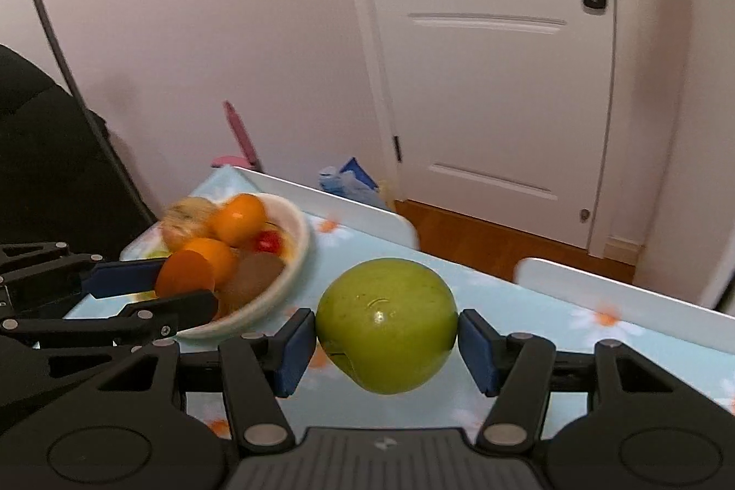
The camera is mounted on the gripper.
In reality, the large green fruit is 0.046 m wide.
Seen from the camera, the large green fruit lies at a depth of 0.121 m.
